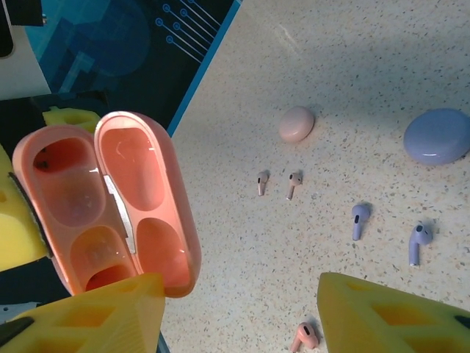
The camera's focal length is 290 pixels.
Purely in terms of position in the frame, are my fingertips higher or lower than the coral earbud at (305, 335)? In the frame, the fingertips appear higher than the coral earbud at (305, 335).
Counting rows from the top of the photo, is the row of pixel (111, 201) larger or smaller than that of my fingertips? The row number is smaller for pixel (111, 201).
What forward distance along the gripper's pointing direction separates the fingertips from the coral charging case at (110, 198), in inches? Around 0.5 inches to go.
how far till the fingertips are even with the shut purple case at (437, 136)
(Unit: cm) About 15.4 centimetres, forward only.
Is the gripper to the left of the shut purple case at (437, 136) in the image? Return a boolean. true
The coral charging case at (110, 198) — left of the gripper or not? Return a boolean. true
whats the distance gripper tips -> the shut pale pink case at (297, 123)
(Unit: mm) That's about 294 millimetres.
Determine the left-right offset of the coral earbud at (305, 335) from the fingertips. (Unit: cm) I'd say 6.0 centimetres to the right.
